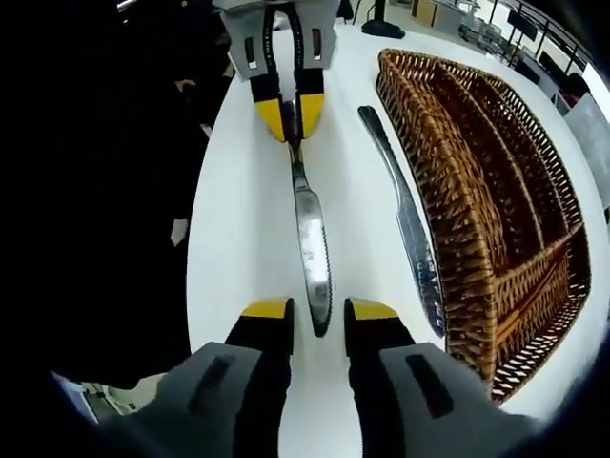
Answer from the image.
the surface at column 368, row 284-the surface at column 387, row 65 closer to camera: The surface at column 368, row 284
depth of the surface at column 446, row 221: 119 millimeters
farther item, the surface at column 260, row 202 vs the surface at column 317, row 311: The surface at column 260, row 202
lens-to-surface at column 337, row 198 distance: 156 millimeters
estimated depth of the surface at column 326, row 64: 128 millimeters
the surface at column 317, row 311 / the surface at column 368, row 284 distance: 39 millimeters
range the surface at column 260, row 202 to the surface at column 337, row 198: 62 millimeters
